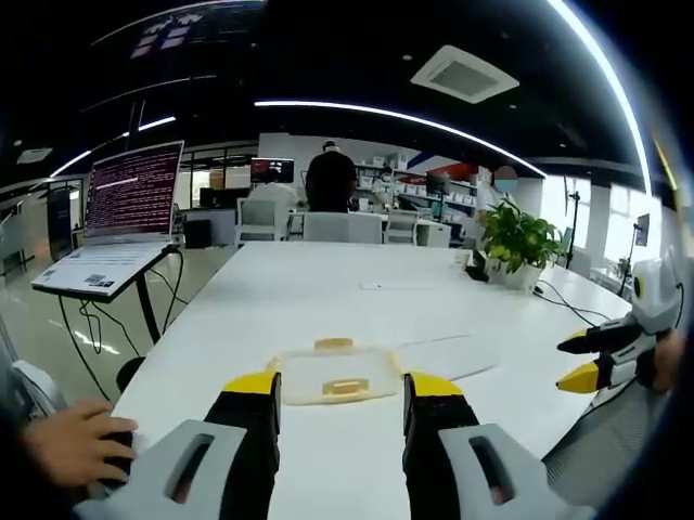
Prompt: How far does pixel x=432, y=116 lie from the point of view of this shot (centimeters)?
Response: 358.4 cm

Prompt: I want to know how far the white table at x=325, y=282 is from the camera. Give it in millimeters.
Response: 672 mm

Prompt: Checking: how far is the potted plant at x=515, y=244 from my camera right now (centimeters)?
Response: 66.2 cm

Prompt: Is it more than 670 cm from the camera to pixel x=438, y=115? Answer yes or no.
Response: no

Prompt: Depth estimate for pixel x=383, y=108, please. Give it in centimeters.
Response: 354.6 cm

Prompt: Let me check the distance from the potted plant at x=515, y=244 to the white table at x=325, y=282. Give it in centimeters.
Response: 69.7 cm

